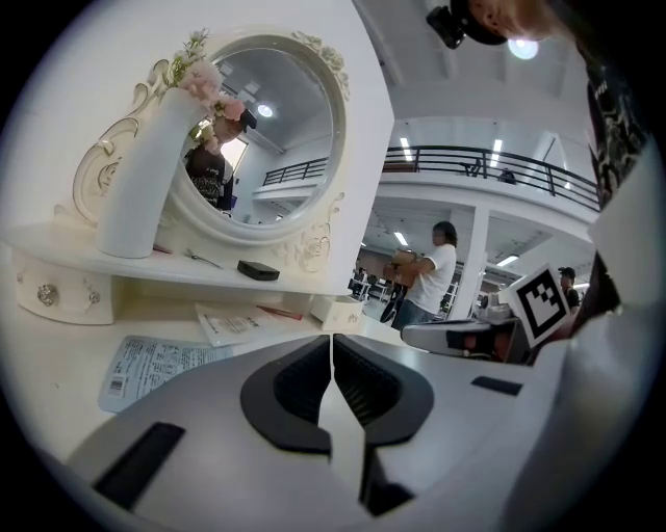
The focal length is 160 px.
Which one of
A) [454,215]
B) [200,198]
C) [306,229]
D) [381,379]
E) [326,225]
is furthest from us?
[454,215]

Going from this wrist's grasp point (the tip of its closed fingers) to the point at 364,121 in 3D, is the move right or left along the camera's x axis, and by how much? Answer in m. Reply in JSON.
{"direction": "right", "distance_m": 0.138}

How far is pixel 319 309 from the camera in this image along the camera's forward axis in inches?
15.60

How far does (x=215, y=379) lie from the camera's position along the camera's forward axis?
0.052 meters

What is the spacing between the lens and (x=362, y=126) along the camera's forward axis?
0.537 m

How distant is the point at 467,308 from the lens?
1695 mm

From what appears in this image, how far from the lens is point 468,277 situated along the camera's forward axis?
175.2 centimetres

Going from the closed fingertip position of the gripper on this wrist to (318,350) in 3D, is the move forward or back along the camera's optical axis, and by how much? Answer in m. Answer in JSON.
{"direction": "back", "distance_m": 0.022}

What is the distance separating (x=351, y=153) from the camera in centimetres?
51.7

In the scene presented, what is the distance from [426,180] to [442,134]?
61.72 inches

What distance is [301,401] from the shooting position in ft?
0.220

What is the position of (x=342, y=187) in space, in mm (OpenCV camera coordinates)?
(41, -267, 526)

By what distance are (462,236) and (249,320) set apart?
369.1cm

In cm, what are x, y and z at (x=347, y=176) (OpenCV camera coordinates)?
(5.8, -32.0, 53.6)

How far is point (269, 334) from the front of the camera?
26.4cm

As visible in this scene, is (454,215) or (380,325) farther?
(454,215)

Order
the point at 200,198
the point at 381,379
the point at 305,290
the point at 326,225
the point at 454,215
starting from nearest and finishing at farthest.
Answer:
1. the point at 381,379
2. the point at 200,198
3. the point at 305,290
4. the point at 326,225
5. the point at 454,215

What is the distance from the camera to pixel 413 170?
266.1 cm

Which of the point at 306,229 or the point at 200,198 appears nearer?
the point at 200,198

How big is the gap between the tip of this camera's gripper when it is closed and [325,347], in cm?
2.0

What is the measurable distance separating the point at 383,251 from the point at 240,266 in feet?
17.088

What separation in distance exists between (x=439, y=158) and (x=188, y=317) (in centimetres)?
394.4

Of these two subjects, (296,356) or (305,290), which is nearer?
(296,356)

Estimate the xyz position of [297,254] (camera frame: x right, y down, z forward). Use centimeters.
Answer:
(-10.2, -2.5, 46.1)

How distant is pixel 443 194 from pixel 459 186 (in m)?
0.287

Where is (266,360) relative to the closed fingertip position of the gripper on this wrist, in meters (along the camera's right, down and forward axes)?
(-0.042, -0.002, -0.039)

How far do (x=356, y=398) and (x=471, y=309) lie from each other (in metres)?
2.553
